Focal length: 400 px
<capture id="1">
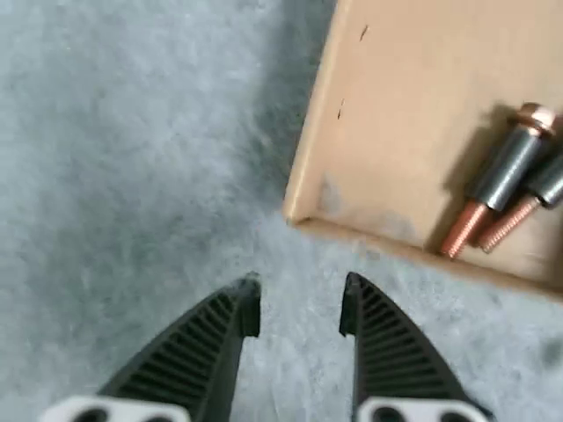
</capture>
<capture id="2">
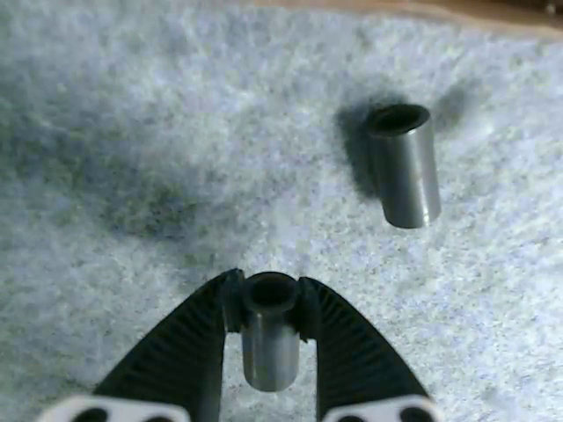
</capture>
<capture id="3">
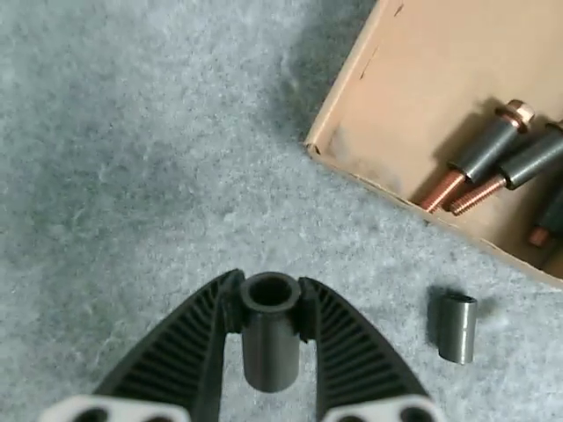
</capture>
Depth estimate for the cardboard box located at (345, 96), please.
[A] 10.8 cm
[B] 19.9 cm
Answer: B
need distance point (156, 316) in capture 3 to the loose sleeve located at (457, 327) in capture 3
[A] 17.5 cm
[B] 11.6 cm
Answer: A
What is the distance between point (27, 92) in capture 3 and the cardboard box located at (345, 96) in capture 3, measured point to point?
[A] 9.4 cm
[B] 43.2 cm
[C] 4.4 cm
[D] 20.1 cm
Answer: D
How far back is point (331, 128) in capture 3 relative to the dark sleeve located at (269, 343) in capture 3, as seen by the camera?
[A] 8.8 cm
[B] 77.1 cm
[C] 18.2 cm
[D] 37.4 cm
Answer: A
